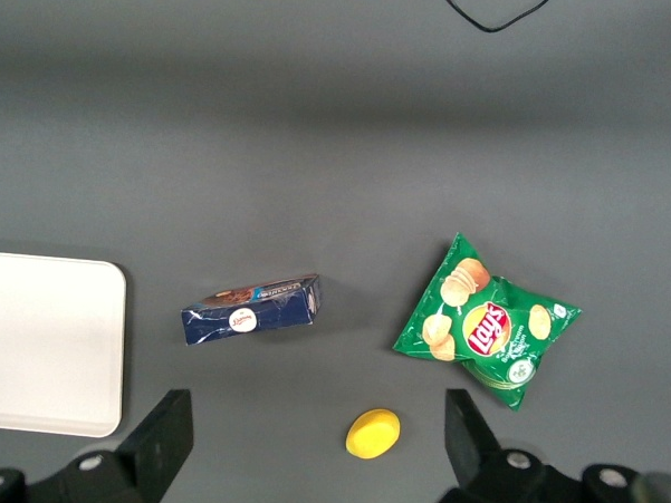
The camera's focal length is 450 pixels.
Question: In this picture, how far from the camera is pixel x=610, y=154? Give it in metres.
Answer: That's 0.575 metres.

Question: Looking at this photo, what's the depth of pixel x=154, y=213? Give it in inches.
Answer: It's about 23.2 inches away.

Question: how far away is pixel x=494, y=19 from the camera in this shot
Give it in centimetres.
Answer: Around 55.3 centimetres.

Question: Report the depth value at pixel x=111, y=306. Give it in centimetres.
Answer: Its depth is about 60.2 centimetres.

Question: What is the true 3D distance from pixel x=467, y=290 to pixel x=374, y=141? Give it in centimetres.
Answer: Looks like 22.5 centimetres.

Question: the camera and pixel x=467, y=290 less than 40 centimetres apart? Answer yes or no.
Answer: No.

